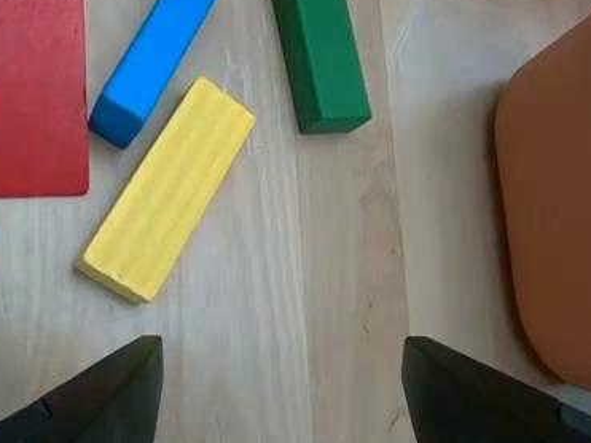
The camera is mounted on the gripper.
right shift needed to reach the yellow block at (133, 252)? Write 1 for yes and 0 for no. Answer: 0
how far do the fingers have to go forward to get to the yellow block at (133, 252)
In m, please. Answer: 0.043 metres
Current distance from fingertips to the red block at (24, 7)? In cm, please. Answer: 11.3 centimetres
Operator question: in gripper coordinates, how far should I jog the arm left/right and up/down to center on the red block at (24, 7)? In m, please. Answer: left: 0.067 metres, up: 0.072 metres
